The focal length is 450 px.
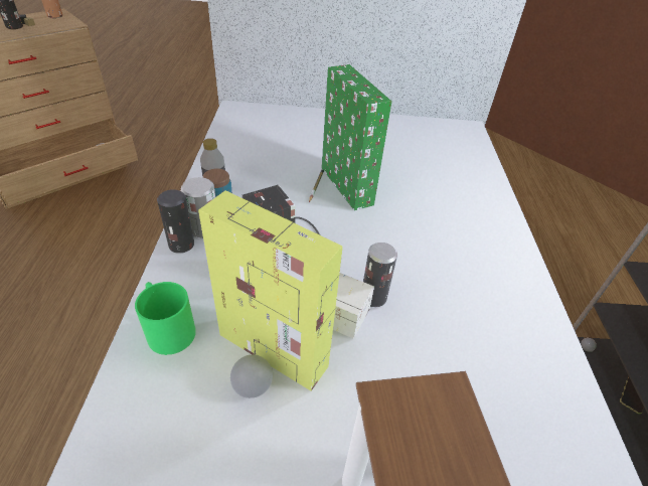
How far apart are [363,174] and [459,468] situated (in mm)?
692

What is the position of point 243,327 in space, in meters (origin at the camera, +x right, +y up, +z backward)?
(-0.133, -0.139, -0.751)

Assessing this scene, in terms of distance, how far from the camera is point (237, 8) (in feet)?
4.134

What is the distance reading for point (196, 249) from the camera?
0.972 meters

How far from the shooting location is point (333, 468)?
667mm

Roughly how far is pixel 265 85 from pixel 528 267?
0.948 meters

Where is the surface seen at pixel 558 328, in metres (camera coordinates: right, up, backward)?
(0.461, -0.167, -0.870)

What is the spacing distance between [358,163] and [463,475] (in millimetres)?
696

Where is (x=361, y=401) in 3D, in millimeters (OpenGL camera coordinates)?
(41, -173, -492)

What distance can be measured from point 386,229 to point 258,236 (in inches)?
20.57

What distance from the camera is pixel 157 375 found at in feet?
2.488

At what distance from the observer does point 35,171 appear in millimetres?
2053

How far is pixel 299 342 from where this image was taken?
67.7cm

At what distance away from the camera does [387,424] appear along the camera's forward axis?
0.475 metres

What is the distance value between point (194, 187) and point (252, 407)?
17.72 inches

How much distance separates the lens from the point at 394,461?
17.67 inches

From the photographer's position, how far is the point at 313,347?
663 mm
